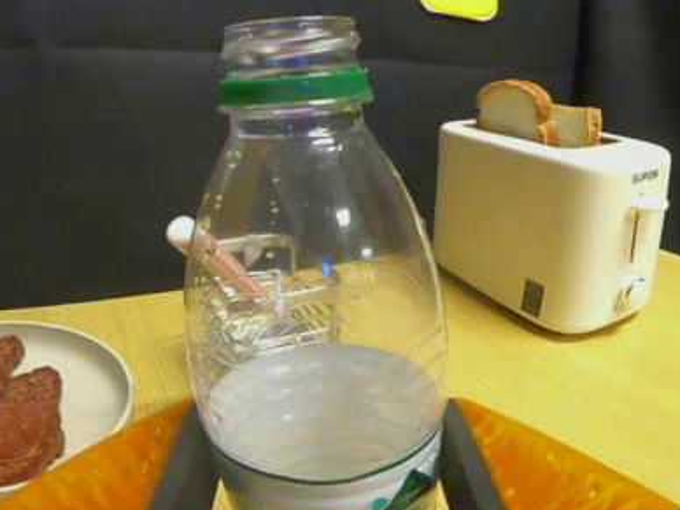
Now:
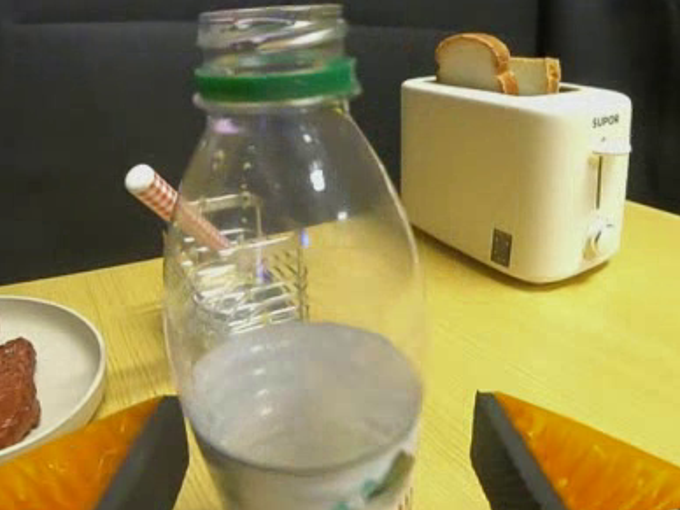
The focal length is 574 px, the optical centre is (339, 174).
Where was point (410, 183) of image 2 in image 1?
[444, 226]
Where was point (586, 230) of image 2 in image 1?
[618, 283]
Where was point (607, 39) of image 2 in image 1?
[645, 83]
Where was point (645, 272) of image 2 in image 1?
[674, 326]
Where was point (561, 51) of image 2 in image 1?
[600, 96]
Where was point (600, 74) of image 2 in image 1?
[638, 121]
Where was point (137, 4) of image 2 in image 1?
[178, 33]
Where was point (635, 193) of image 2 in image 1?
[668, 247]
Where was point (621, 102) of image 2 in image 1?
[660, 156]
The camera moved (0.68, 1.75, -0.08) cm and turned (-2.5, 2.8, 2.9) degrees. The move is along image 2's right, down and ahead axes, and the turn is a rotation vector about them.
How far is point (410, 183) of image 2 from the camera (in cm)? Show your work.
Same point in image 1: (444, 226)
Lens distortion: too large to triangulate
Estimated depth ≈ 53.3 cm
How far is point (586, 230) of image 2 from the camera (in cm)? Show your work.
Same point in image 1: (618, 283)
Lens distortion: too large to triangulate
Estimated depth ≈ 41.6 cm
